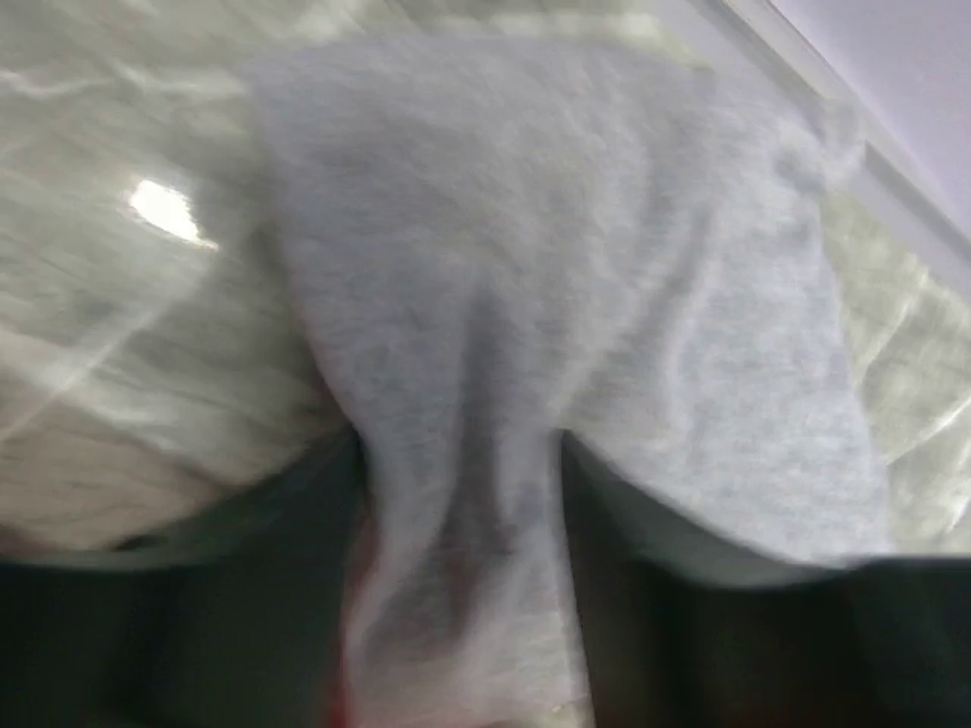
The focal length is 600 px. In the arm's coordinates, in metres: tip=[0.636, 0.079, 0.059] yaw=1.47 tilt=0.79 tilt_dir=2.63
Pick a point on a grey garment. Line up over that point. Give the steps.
Grey garment: pixel (543, 235)
Where the gripper would land: (446, 427)
Offset right in the picture ~ 0.029 m
Offset up in the picture ~ 0.051 m
Picture right, in the arm's axes = (cos(yaw), sin(yaw)) = (cos(1.47), sin(1.47)) = (0.101, 0.995)
Picture up, in the arm's axes = (-sin(yaw), cos(yaw)) = (-0.995, 0.101)
Move = offset right * picture right + offset up * picture up = 0.029 * (0.101, 0.995) + 0.051 * (-0.995, 0.101) = (-0.048, 0.034) m
New position = tip + move = (0.636, 0.079) + (-0.048, 0.034) = (0.588, 0.113) m
Distance to move = sqrt((-0.048)**2 + 0.034**2) = 0.059 m
Lined up to begin with (within 0.02 m)? 0.059 >= 0.02, so no
